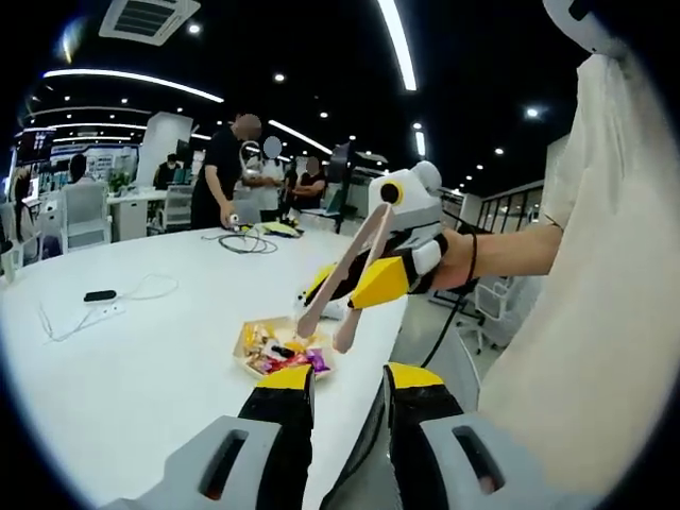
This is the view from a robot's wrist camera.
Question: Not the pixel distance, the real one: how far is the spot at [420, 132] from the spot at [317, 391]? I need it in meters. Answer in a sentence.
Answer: Going straight from the spot at [420, 132] to the spot at [317, 391] covers 4.18 meters.

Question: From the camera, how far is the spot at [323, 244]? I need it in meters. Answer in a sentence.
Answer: Along the camera's viewing axis, the spot at [323, 244] is 1.42 meters out.

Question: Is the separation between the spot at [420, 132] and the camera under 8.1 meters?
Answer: Yes

